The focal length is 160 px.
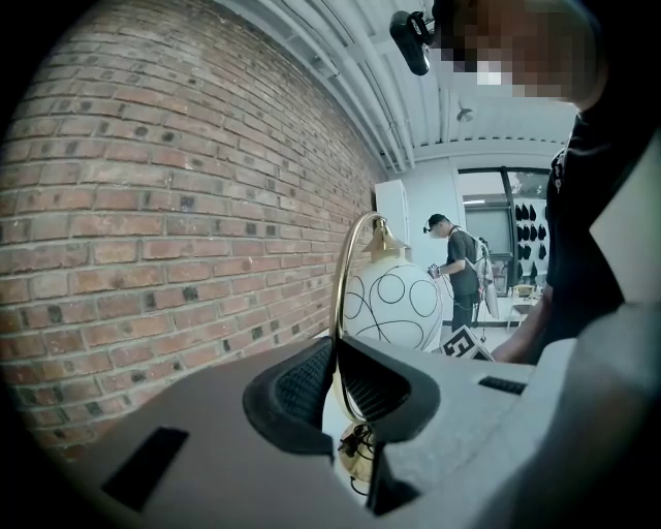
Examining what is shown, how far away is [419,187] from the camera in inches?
84.10

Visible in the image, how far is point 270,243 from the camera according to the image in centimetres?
53.3

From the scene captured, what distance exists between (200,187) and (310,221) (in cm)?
47.0

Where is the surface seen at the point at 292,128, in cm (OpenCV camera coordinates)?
(-19.0, -63.6, 59.1)

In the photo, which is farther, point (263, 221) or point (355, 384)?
point (263, 221)

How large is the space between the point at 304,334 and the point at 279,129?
0.918m

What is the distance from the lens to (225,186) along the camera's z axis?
1.262 feet

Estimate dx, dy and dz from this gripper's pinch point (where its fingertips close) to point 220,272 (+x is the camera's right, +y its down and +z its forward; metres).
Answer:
(-0.326, -0.026, 0.276)

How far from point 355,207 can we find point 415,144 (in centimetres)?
196.4

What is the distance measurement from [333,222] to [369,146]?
141.8 centimetres

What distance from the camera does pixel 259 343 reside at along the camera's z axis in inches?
18.95

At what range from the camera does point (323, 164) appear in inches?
31.72

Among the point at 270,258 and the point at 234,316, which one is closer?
the point at 234,316

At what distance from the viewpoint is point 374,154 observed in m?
1.747

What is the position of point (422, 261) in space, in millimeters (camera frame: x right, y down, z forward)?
(1396, -12, 2222)

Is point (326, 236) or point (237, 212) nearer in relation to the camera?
point (237, 212)

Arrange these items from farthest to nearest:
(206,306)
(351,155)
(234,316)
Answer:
(351,155), (234,316), (206,306)

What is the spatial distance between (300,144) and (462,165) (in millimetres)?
2727

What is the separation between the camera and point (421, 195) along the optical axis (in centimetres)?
213.7

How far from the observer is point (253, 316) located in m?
0.472

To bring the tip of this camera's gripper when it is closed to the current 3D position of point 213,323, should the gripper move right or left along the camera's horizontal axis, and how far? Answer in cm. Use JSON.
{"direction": "left", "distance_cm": 34.4}

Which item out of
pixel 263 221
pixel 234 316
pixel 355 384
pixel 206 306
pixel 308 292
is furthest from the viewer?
pixel 308 292

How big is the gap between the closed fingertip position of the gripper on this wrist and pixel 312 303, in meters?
0.647

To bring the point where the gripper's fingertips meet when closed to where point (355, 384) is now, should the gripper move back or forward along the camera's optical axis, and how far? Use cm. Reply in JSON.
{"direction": "back", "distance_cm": 2.4}

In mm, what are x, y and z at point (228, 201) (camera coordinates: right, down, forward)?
(-312, -182, 399)

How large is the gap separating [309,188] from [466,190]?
8.832 ft

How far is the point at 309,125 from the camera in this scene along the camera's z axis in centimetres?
68.6
